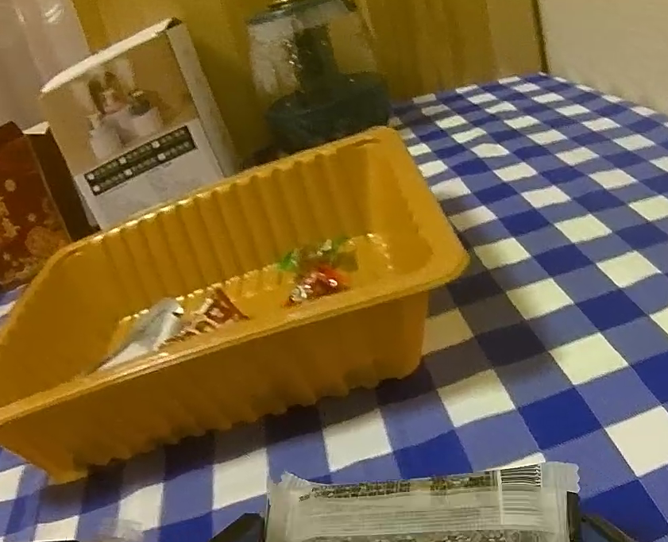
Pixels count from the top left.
front-most of point x=364, y=431, point x=384, y=267: Point x=364, y=431
true distance point x=364, y=431 to point x=262, y=211: 206 millimeters
point x=29, y=204 observed depth: 560 millimeters
measured depth of point x=511, y=202: 402 millimeters
3D dist point x=511, y=202 to point x=59, y=124: 406 millimeters
point x=262, y=211 vs point x=59, y=124 nearer: Point x=262, y=211
depth at point x=281, y=173: 407 millimeters
